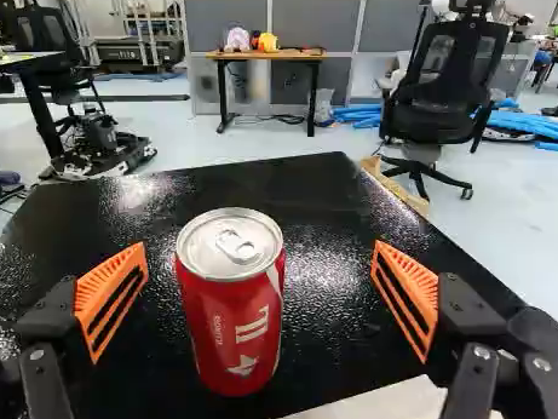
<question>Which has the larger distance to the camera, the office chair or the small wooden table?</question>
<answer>the small wooden table</answer>
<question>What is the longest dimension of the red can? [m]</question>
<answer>0.11 m</answer>
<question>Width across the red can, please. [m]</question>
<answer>0.05 m</answer>
